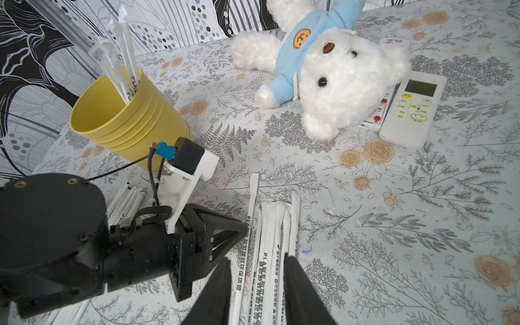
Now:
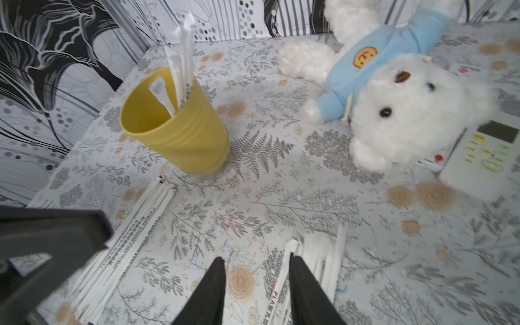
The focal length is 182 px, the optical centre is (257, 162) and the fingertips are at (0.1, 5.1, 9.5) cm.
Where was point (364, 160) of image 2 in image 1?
[314, 130]
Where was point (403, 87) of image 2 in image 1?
[331, 56]
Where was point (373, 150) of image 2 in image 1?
[319, 119]
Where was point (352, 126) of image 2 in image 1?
[301, 103]
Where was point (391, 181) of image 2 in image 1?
[341, 147]
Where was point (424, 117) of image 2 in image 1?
[352, 80]
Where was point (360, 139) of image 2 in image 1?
[308, 112]
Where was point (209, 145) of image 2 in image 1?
[168, 138]
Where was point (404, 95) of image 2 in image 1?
[333, 63]
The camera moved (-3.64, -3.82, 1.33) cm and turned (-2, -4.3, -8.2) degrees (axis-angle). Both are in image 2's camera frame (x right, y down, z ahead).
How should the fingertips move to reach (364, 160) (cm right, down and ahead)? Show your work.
Same point in image 1: (314, 130)
Lens distortion: small
Without the rotation = (314, 130) rotated by (2, 4.3, 8.2) degrees = (334, 132)
Disparity in x = 334 − 364 = -30 px
Pixels from centre = 334 − 257 = 77 px
Depth = (focal length × move right − pixels from centre × move ahead) ÷ disparity = (182 × (-3.64) − 77 × 1.33) ÷ (-30) = (-662.48 − 102.41) ÷ (-30) = -764.89 ÷ (-30) = 25.5 cm
Right of the camera = (x − centre x) × depth ÷ focal length = (364 − 257) × 25.5 ÷ 182 = 15.0 cm
Down from the camera = (y − centre y) × depth ÷ focal length = (160 − 162) × 25.5 ÷ 182 = -0.3 cm
Offset = (right, down, depth) − fingertips = (15.0, -0.3, 25.5) − (0.1, 5.1, 9.5) = (14.9, -5.4, 16.0) cm
Would closing now pinch that exact spot? no
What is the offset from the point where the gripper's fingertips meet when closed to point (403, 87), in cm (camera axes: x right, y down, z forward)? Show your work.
Same point in image 1: (331, 56)
Lens distortion: small
Without the rotation = (331, 56) rotated by (2, 4.3, 8.2) degrees = (365, 57)
Disparity in x = 365 − 403 = -38 px
Pixels from centre = 365 − 257 = 108 px
Depth = (focal length × move right − pixels from centre × move ahead) ÷ disparity = (182 × (-3.64) − 108 × 1.33) ÷ (-38) = (-662.48 − 143.64) ÷ (-38) = -806.12 ÷ (-38) = 21.2 cm
Right of the camera ≈ 17.1 cm
Down from the camera ≈ -8.2 cm
Offset = (right, down, depth) − fingertips = (17.1, -8.2, 21.2) − (0.1, 5.1, 9.5) = (17.0, -13.3, 11.7) cm
Would closing now pinch that exact spot? no
